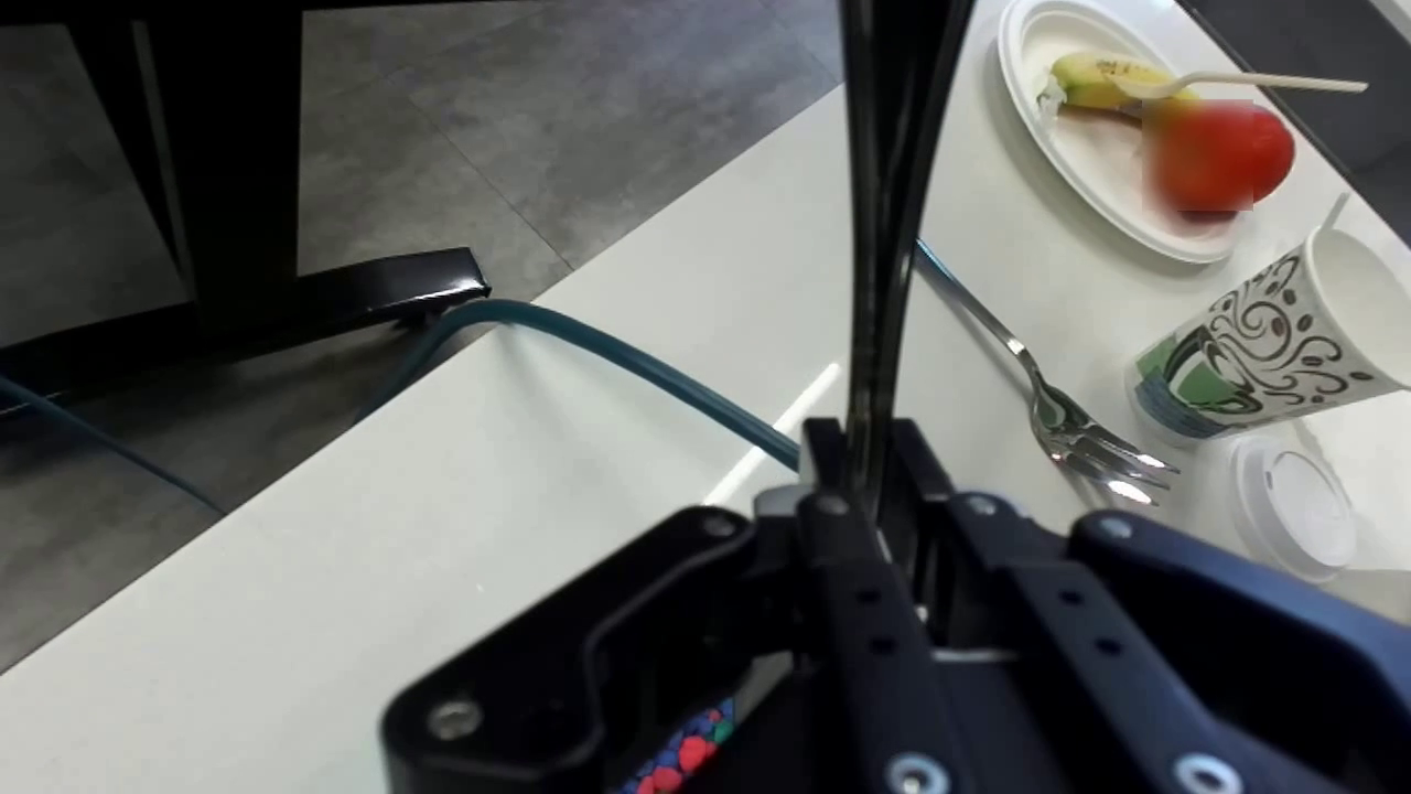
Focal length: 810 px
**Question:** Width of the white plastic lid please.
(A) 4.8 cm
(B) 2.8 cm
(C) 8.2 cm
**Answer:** (C)

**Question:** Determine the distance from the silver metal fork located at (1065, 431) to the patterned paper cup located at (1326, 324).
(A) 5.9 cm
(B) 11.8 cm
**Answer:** (B)

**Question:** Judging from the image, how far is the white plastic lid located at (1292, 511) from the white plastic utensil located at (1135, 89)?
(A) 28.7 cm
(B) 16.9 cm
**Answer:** (A)

